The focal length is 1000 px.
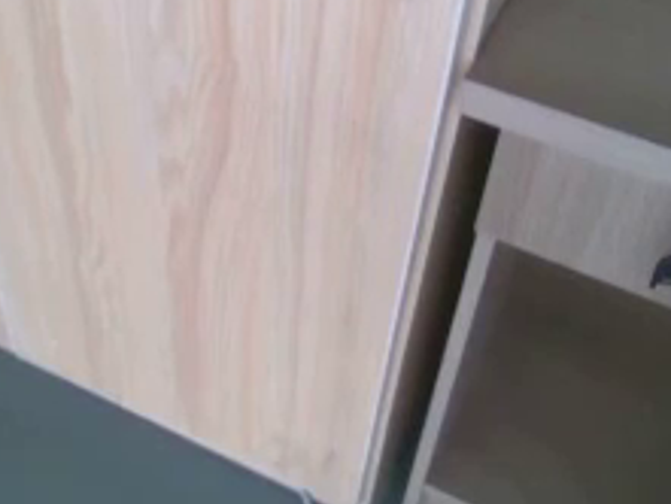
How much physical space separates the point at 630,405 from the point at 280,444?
37.7 centimetres

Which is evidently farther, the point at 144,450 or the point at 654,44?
the point at 144,450

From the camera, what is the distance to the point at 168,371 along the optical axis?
1.00 metres

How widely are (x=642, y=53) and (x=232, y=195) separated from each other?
308mm

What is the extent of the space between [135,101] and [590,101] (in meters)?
0.33

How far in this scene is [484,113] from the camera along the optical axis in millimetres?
608

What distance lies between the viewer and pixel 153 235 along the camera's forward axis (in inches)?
33.22

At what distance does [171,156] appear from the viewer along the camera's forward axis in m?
0.76

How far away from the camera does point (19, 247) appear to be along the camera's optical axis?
0.95m

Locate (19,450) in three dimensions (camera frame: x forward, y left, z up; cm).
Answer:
(113.0, 36.1, -23.0)

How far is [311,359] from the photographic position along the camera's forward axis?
0.88 m

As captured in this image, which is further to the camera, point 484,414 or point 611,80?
point 484,414

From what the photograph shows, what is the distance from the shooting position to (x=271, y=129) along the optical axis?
2.273 ft

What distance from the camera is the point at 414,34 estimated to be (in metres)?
0.59

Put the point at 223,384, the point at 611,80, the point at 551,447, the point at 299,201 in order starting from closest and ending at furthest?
1. the point at 611,80
2. the point at 299,201
3. the point at 223,384
4. the point at 551,447

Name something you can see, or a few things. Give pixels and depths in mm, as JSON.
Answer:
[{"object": "cabinet doors", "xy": [177, 56], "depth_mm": 679}]

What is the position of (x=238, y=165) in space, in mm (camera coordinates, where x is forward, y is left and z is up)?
(734, 71, 62)

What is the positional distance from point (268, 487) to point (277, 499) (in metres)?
0.02
